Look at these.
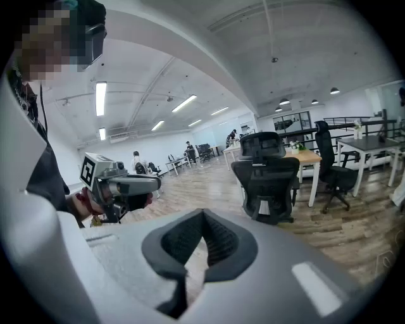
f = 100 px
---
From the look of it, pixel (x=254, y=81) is 3.2 m from the camera.
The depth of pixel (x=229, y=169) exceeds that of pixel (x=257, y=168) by 3.0 m.
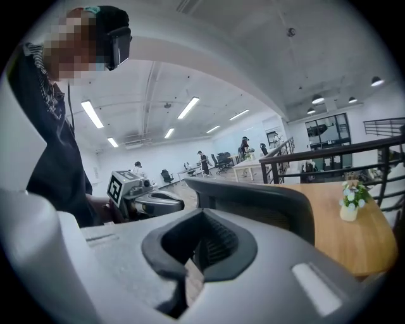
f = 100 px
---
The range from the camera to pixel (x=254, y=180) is 3.1 m.
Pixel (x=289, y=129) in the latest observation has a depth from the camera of 5.0 m.
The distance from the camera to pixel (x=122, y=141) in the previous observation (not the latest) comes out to 4.4 m.
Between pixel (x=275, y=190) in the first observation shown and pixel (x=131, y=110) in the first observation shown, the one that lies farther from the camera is pixel (x=131, y=110) in the first observation shown.
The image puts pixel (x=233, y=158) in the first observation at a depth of 4.2 m.
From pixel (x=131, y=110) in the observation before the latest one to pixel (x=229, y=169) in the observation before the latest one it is 4.7 m.
